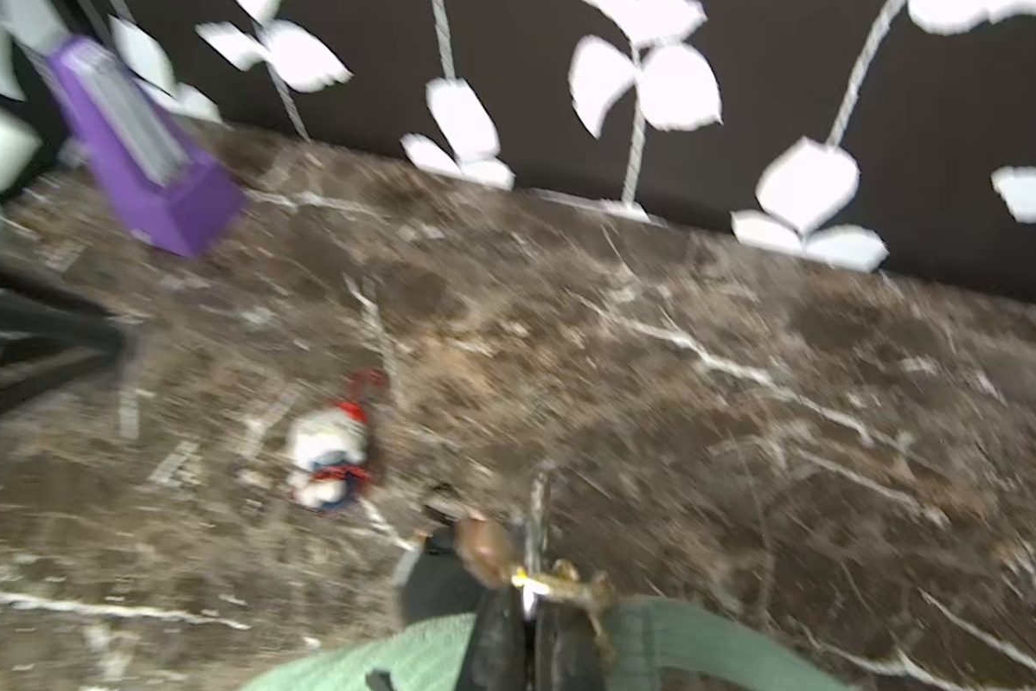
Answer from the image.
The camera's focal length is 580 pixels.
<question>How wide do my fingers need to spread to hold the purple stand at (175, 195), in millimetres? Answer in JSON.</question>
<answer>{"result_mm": 94}</answer>
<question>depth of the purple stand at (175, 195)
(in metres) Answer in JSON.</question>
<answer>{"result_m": 0.593}</answer>
